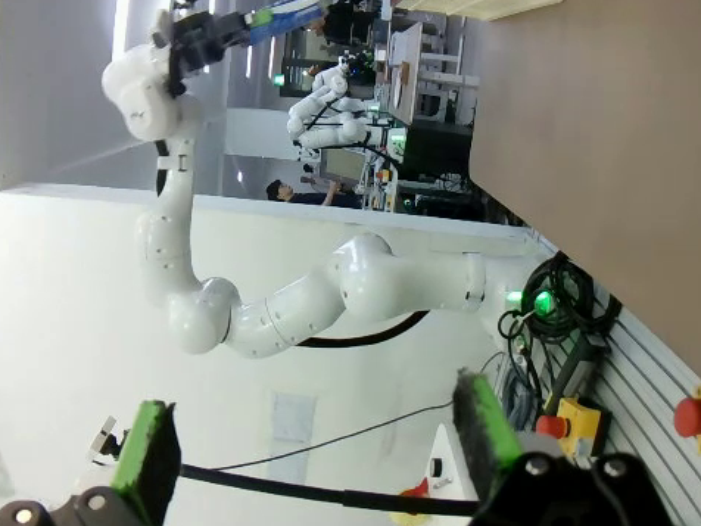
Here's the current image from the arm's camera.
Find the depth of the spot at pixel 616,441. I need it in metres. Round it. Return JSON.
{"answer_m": 0.7}
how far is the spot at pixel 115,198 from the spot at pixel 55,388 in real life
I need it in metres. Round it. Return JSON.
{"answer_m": 0.9}
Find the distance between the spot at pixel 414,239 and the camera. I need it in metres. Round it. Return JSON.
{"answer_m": 1.8}
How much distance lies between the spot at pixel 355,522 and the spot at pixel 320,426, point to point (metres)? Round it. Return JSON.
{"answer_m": 0.6}
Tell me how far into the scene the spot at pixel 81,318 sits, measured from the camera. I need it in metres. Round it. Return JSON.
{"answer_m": 2.0}
